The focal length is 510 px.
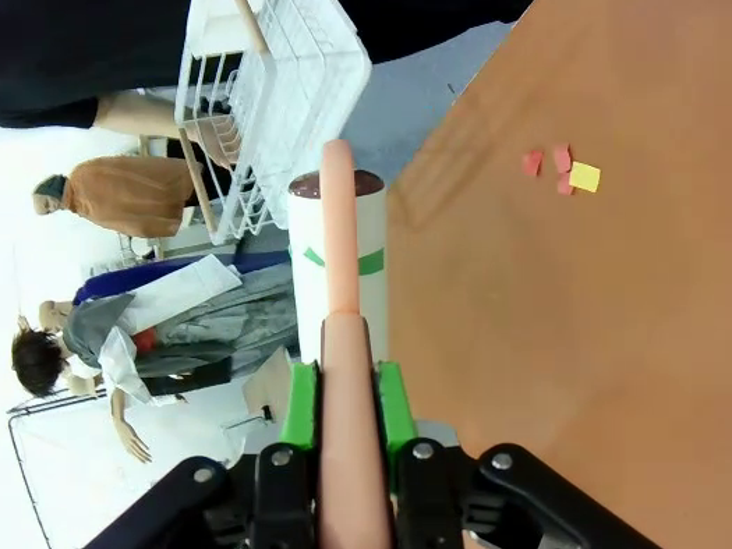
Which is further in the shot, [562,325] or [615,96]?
[562,325]

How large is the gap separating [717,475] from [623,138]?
320 millimetres

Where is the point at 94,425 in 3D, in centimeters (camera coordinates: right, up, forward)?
(-180.2, -101.0, 291.8)

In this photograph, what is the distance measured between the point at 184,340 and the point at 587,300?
1.543 meters

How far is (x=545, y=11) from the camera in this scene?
1.421 feet

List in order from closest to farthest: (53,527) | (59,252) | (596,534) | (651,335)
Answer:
(596,534)
(651,335)
(53,527)
(59,252)

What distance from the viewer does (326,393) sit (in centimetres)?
13.8

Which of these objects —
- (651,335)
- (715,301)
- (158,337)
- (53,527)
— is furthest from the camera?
(53,527)

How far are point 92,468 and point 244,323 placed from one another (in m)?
1.971

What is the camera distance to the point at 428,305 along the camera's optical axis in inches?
28.91

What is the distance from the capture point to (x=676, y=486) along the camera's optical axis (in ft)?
1.298

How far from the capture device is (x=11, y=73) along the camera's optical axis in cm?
48.7

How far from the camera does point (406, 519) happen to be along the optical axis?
0.093m

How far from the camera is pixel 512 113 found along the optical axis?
51.4cm

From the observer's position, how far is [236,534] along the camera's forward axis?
0.332 feet

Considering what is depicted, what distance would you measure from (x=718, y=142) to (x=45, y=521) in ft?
12.186

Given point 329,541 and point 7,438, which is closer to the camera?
point 329,541

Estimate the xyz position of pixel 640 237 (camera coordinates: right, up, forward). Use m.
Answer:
(0.246, 0.033, 0.406)

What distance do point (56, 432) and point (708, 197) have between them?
11.743 ft

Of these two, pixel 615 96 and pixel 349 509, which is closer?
pixel 349 509

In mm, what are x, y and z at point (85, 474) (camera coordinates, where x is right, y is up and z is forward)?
(-1838, -1323, 2788)

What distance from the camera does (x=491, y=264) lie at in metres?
0.597

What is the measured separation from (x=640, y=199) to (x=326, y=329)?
1.167 feet
